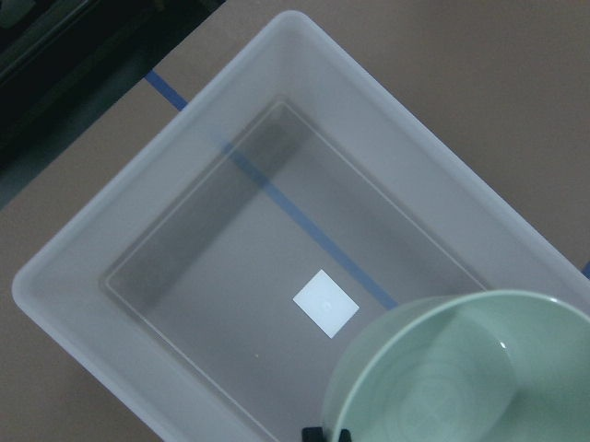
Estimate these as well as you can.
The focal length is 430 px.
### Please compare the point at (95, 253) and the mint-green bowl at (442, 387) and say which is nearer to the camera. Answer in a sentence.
It's the mint-green bowl at (442, 387).

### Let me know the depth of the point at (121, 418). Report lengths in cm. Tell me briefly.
Around 32.7 cm.

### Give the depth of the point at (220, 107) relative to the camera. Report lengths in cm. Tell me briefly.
About 28.7 cm from the camera.

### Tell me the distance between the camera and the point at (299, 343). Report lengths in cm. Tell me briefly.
Close to 34.8 cm.

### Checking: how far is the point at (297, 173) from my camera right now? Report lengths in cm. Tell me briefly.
Roughly 36.2 cm.

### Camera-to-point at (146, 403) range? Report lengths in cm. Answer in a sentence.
It's about 25.7 cm away.

